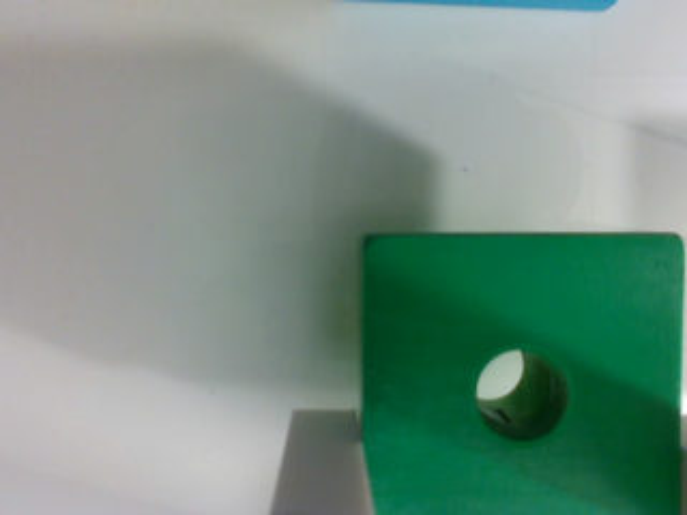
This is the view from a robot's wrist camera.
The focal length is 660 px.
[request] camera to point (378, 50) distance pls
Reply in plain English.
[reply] Its depth is about 17.3 cm.
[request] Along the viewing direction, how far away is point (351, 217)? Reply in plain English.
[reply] That's 17.6 cm.
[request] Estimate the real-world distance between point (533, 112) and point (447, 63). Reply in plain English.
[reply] ~2.6 cm
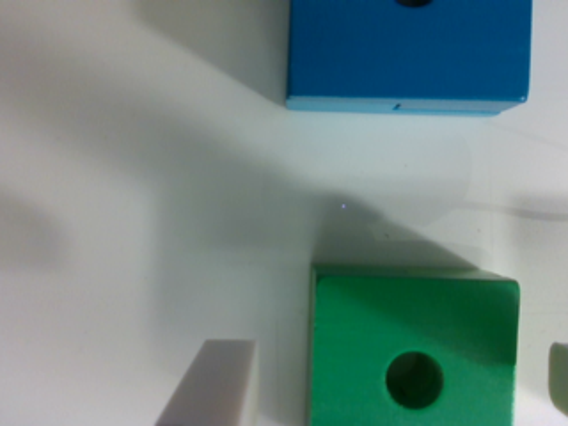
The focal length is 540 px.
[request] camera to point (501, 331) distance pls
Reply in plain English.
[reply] Its depth is about 16.0 cm.
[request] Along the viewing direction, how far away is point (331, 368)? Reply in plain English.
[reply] That's 16.2 cm.
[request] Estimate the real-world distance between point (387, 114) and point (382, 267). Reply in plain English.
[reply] ~5.3 cm
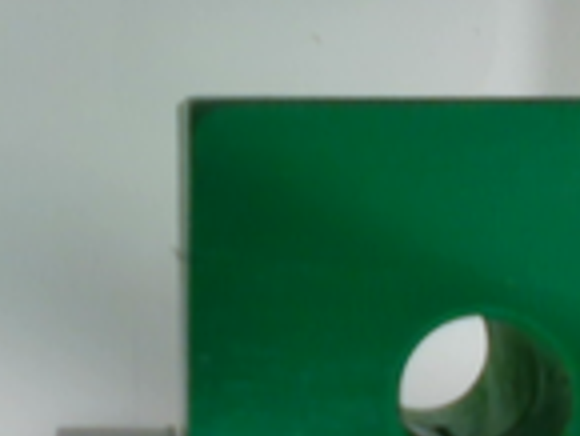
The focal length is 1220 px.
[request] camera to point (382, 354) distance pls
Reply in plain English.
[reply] Its depth is about 10.5 cm.
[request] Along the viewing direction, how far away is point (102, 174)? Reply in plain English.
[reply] That's 24.5 cm.
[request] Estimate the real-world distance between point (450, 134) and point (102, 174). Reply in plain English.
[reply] ~15.0 cm
